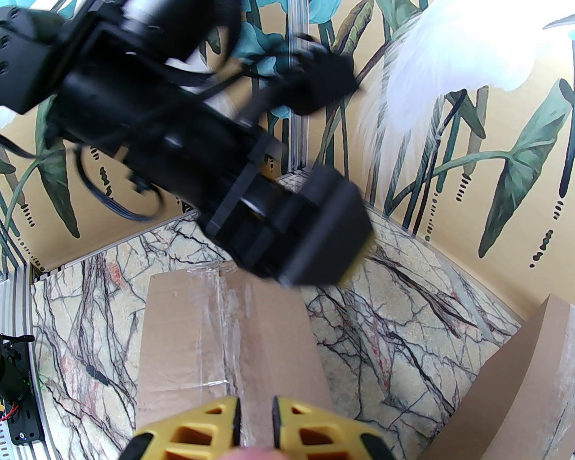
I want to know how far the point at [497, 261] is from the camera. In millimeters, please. 401mm.
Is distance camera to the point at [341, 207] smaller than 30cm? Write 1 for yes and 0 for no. 1
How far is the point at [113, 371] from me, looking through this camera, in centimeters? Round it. 35cm.
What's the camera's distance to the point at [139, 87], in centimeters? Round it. 13cm.
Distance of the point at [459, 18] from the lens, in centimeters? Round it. 28cm.
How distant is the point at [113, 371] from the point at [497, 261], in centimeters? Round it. 64cm.
